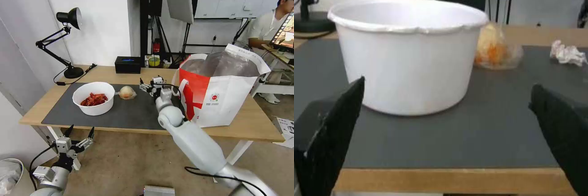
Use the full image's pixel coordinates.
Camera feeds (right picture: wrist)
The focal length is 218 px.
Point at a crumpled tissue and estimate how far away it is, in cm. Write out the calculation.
Position in the image: (569, 54)
Edges: (551, 48), (587, 62)
Span in the image = √((587 - 551)² + (62 - 48)²) = 39 px
Real span ≈ 8.8 cm
Distance = focal length · real span / span in the image = 218 · 8.8 / 39 = 49.2 cm
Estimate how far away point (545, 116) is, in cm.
11.3
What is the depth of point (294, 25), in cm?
60.2
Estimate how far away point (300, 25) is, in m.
0.597
